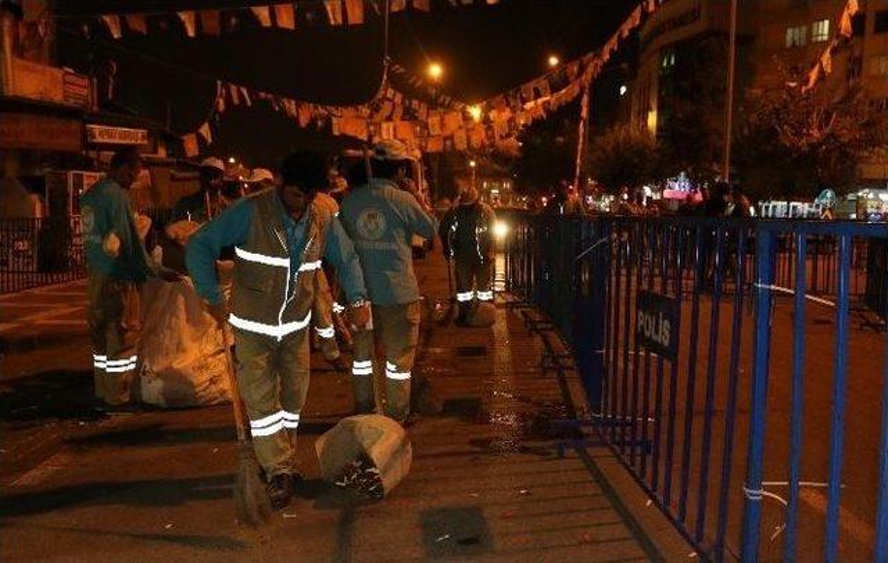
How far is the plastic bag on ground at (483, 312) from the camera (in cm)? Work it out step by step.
Edge pixels: (467, 314), (496, 314)
Real span ≈ 32.7 cm
Apparent span = 496 - 467 = 29 px
Focal length ≈ 920 px
Depth = focal length × real span / apparent span = 920 × 32.7 / 29 = 1037.4 cm
